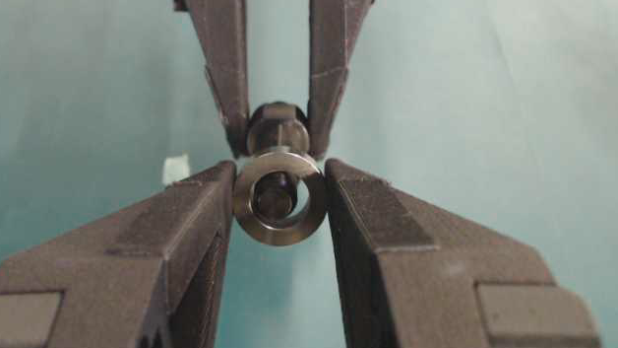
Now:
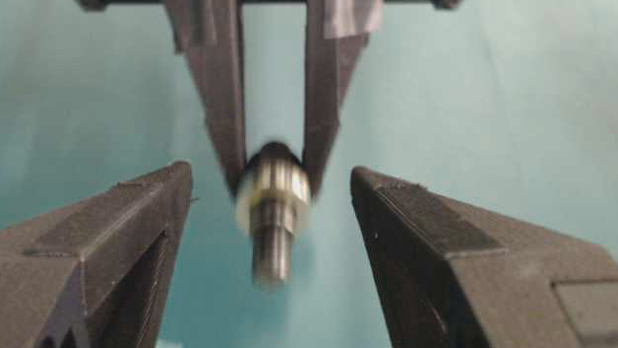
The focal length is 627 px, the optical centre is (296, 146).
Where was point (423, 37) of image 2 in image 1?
[431, 24]
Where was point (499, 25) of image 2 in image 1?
[507, 16]
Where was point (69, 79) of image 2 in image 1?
[65, 46]
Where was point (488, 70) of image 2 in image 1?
[497, 59]
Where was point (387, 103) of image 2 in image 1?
[393, 85]
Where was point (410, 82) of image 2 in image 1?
[418, 66]
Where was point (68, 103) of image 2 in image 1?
[63, 69]
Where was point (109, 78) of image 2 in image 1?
[107, 47]
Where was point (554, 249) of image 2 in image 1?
on the gripper
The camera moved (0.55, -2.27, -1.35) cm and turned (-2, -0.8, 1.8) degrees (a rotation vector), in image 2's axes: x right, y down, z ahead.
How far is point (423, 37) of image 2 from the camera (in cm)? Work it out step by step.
Same point in image 1: (431, 24)
Lens distortion: small
Without the rotation = (431, 24) rotated by (2, 0.8, -1.8) degrees = (437, -4)
Shift in y = -4 - 37 = -41 px
Pixels from centre = -4 - 146 = -150 px
Depth = (focal length * move down - pixels from centre * move ahead) / shift = (627 * (-2.27) - (-150) * (-1.35)) / (-41) = (-1423.29 - 202.5) / (-41) = -1625.79 / (-41) = 39.7 cm
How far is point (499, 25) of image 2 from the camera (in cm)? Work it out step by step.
Same point in image 1: (507, 16)
Lens distortion: small
Without the rotation = (507, 16) rotated by (2, 0.8, -1.8) degrees = (514, -14)
Shift in y = -14 - 25 = -39 px
Pixels from centre = -14 - 146 = -160 px
Depth = (focal length * move down - pixels from centre * move ahead) / shift = (627 * (-2.27) - (-160) * (-1.35)) / (-39) = (-1423.29 - 216) / (-39) = -1639.29 / (-39) = 42.0 cm
